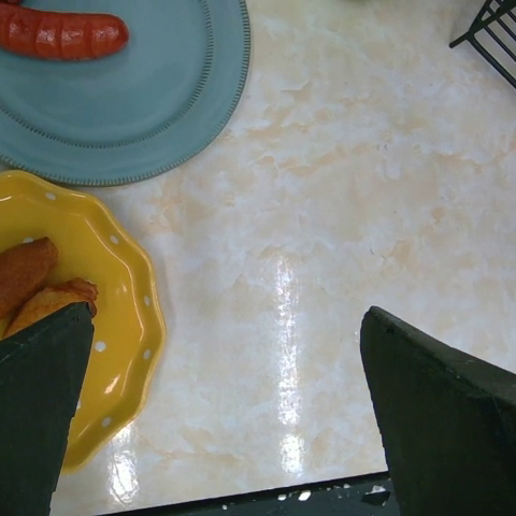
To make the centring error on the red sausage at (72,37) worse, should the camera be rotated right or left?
right
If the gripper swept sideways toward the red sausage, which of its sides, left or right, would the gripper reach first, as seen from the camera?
right
